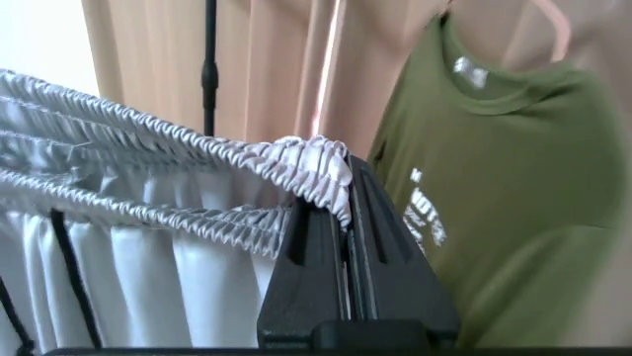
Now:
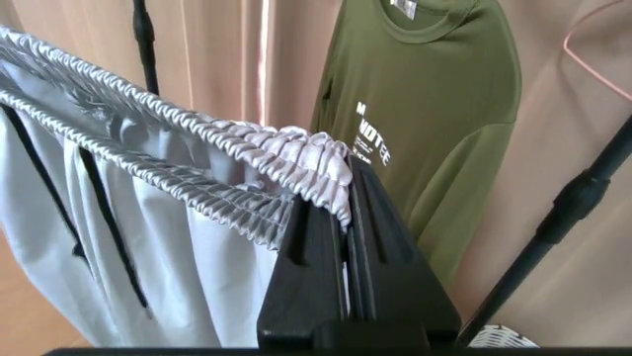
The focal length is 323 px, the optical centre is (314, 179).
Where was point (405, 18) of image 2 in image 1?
[473, 86]
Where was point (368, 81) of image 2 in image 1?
[425, 149]
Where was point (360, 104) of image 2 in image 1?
[416, 171]
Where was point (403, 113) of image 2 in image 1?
[463, 189]
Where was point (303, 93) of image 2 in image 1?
[355, 151]
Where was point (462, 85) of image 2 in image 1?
[543, 169]
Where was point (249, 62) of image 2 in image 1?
[304, 117]
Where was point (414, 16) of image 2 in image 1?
[484, 85]
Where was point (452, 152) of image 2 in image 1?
[527, 250]
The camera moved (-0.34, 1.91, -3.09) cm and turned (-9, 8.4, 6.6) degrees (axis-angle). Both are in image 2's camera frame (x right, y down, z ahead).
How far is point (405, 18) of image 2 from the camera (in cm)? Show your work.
In image 1: (473, 86)
Lens distortion: small
With the camera's turn undone = (473, 86) rotated by (9, -8.4, -6.6) degrees = (411, 20)
Disparity in x = 411 - 405 = 6 px, too small to triangulate
Depth by eye ≈ 34.1 cm
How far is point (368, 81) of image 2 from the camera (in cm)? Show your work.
In image 1: (425, 149)
Lens distortion: small
With the camera's turn undone = (425, 149) rotated by (9, -8.4, -6.6) degrees = (370, 89)
Disparity in y = 89 - 81 = 8 px, too small to triangulate
Depth by eye ≈ 42.6 cm
